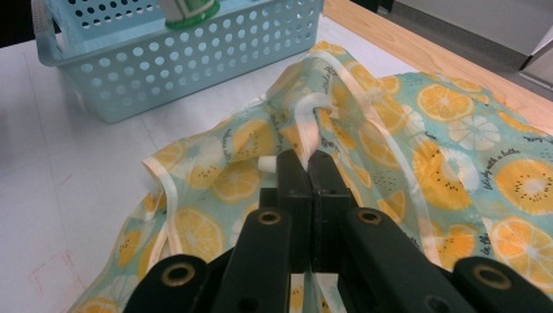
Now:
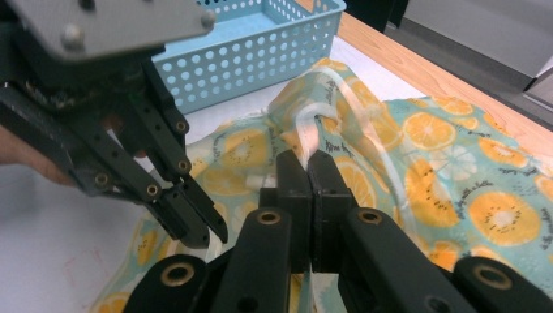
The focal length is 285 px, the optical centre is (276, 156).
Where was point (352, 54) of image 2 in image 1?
[341, 33]
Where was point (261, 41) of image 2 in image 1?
[240, 20]
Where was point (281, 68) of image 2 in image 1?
[264, 50]
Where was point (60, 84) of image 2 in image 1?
out of view
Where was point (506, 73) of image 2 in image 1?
[501, 53]
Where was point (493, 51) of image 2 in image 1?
[487, 31]
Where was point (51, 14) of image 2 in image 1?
out of view
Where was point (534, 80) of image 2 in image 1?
[529, 58]
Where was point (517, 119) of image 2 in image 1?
[518, 92]
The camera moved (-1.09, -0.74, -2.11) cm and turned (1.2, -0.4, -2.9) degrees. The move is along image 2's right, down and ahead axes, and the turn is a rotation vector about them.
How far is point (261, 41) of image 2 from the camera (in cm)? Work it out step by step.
In image 1: (240, 20)
Lens distortion: small
Corrected for the turn = (240, 20) rotated by (-1.2, 0.4, 2.9) degrees = (249, 26)
Shift in y = 26 - 41 = -15 px
Pixels from centre = 26 - 156 = -130 px
Depth = (focal length · move down - pixels from centre · move ahead) / shift = (285 · (-0.74) - (-130) · (-2.11)) / (-15) = (-210.9 - 274.3) / (-15) = -485.2 / (-15) = 32.3 cm
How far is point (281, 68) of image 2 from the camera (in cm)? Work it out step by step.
In image 1: (264, 50)
Lens distortion: small
Corrected for the turn = (264, 50) rotated by (-1.2, 0.4, 2.9) degrees = (271, 56)
Shift in y = 56 - 68 = -12 px
Pixels from centre = 56 - 156 = -100 px
Depth = (focal length · move down - pixels from centre · move ahead) / shift = (285 · (-0.74) - (-100) · (-2.11)) / (-12) = (-210.9 - 211) / (-12) = -421.9 / (-12) = 35.2 cm
